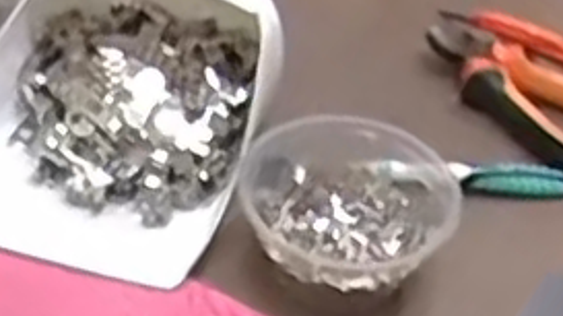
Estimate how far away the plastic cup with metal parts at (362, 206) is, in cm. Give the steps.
Endpoints: (239, 205), (462, 205)
Physical size ≈ 11.3 cm
Apparent size = 462 - 239 = 223 px
Focal length ≈ 1160 px
Depth = focal length * physical size / apparent size = 1160 * 11.3 / 223 = 58.8 cm
